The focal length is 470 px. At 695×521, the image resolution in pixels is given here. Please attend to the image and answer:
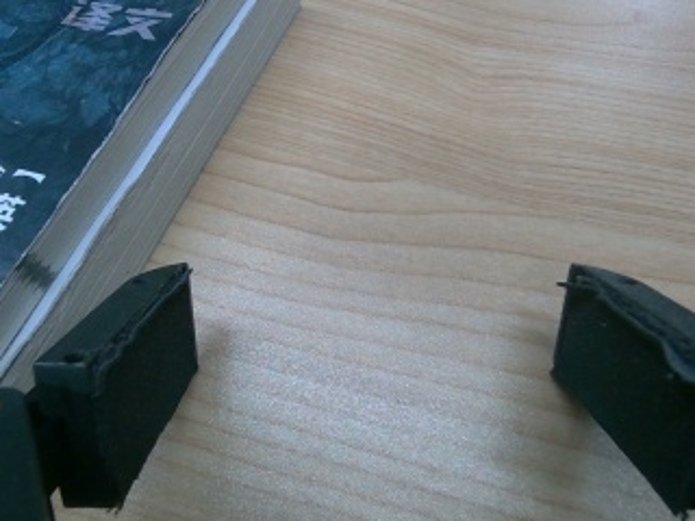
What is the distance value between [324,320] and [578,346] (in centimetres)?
5.1

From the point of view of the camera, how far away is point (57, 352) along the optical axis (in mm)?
60

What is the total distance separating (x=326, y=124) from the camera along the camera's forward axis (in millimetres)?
134

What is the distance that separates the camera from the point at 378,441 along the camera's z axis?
0.09m

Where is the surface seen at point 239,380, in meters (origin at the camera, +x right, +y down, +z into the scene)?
(-0.023, 0.025, 0.099)

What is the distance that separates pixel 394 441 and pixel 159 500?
0.151 ft

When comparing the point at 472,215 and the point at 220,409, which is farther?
the point at 472,215

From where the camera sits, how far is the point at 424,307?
10.8 cm

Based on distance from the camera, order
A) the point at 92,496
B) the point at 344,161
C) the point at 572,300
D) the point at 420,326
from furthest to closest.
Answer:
the point at 344,161 > the point at 420,326 > the point at 572,300 > the point at 92,496

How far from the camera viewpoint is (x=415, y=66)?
0.483 feet

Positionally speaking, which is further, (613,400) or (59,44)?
(59,44)

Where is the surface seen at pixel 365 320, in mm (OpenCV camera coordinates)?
(4, 13, 106)

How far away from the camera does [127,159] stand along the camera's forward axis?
0.324 feet

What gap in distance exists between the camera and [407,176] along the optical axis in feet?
0.41

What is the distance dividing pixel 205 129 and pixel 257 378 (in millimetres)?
65

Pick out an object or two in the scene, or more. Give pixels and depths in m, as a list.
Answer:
- page block (146, 176): 0.103 m

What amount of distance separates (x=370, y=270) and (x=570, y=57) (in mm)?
101

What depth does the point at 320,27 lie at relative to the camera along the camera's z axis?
0.16 m
